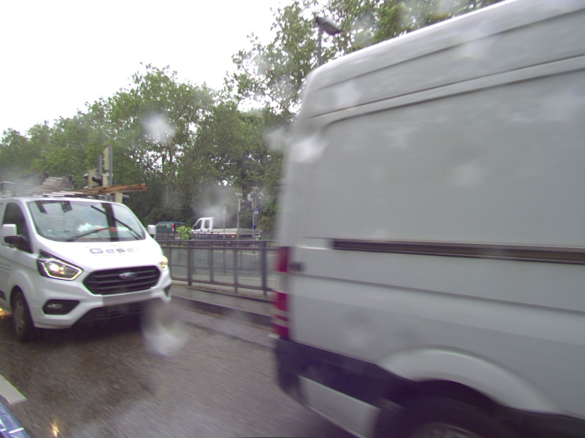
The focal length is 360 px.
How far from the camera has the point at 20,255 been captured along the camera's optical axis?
15.0ft

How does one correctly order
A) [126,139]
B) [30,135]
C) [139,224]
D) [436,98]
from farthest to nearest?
[30,135] > [126,139] > [139,224] > [436,98]

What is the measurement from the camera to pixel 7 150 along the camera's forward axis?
205 ft

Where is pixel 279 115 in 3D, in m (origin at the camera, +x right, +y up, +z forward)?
(-0.09, 0.67, 2.41)

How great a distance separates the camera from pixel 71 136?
50019 millimetres

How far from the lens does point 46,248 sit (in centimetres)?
441

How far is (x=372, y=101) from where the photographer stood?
204cm

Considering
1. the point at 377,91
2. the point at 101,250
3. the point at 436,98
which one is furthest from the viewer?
the point at 101,250

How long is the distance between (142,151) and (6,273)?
147 ft

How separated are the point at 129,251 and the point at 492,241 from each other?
4.56 m

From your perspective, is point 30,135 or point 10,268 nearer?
point 10,268

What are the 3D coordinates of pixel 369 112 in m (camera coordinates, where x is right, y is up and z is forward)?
(0.43, 0.59, 2.07)

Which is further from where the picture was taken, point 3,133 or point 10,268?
point 3,133

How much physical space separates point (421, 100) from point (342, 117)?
0.47 meters

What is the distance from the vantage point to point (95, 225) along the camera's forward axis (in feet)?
17.7

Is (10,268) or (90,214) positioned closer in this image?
(10,268)

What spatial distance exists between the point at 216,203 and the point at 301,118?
41.1 meters

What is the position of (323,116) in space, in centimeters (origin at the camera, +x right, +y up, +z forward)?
(18, 60, 220)

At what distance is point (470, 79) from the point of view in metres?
1.76

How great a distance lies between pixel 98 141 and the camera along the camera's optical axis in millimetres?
42752

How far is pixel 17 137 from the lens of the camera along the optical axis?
63.4 metres

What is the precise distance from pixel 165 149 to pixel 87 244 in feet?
125

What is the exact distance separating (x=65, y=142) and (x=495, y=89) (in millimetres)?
56068
